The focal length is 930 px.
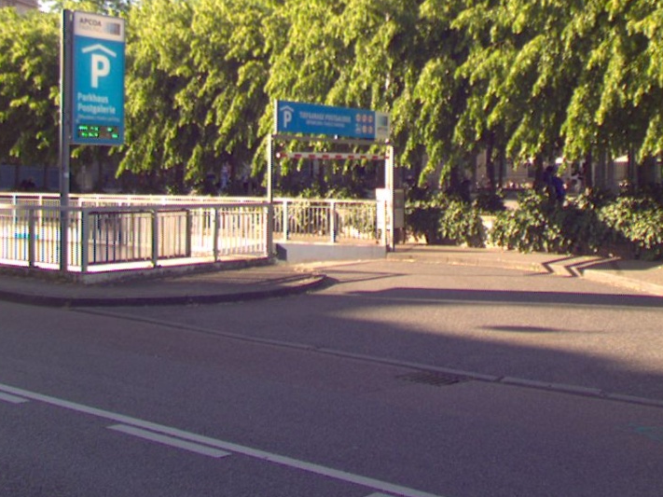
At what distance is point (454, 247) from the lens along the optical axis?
2070 centimetres

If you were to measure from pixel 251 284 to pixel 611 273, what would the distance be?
5571mm

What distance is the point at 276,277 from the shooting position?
1439 cm

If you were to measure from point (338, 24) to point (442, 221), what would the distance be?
15.6 ft

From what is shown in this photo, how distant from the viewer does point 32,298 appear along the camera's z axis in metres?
12.4

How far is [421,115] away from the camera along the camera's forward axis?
1882 centimetres

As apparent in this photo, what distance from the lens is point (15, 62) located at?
1271 inches

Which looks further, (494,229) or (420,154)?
(420,154)

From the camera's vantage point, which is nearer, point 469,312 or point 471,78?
point 469,312

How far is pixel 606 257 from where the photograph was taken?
1742 centimetres

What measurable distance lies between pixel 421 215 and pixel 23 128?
1780 centimetres

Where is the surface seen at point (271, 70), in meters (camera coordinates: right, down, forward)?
(-1.56, -4.53, 24.02)

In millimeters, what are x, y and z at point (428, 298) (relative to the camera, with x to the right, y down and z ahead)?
(1290, 645, 12605)

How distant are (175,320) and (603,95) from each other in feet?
29.2

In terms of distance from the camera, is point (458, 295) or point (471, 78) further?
point (471, 78)

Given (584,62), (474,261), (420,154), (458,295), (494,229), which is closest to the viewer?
(458,295)

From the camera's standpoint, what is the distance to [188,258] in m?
14.9

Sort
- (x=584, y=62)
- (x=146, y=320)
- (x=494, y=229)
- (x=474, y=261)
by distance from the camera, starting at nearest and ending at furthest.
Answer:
(x=146, y=320)
(x=584, y=62)
(x=474, y=261)
(x=494, y=229)

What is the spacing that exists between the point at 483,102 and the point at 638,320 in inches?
303

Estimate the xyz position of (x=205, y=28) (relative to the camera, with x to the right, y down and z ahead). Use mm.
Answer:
(-3785, -6440, 27452)

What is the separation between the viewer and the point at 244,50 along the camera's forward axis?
86.4ft

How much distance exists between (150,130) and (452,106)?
39.4 feet

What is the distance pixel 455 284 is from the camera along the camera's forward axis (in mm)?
13959
